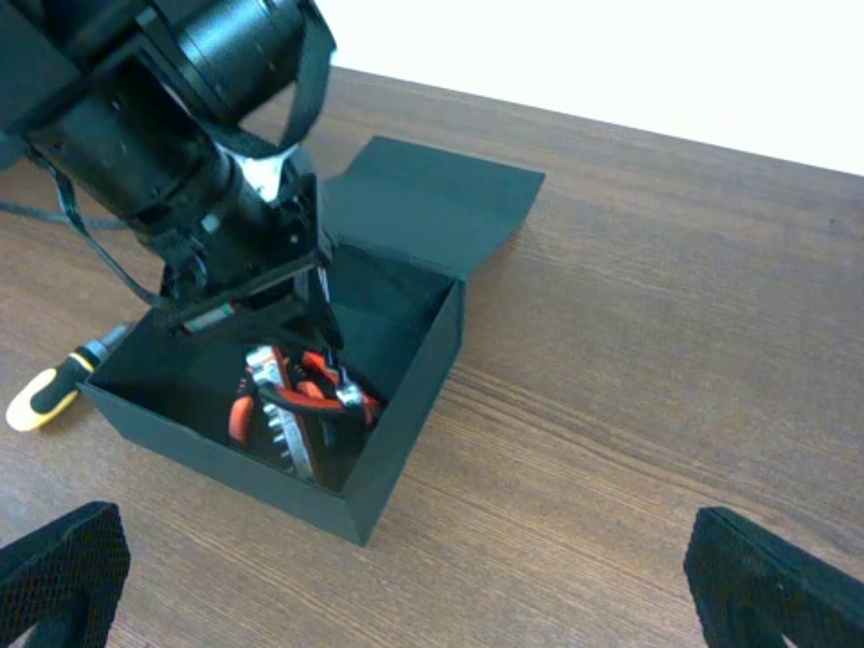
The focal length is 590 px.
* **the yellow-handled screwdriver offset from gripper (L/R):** 10.7 in to the left.
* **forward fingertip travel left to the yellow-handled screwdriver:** 11.9 in.
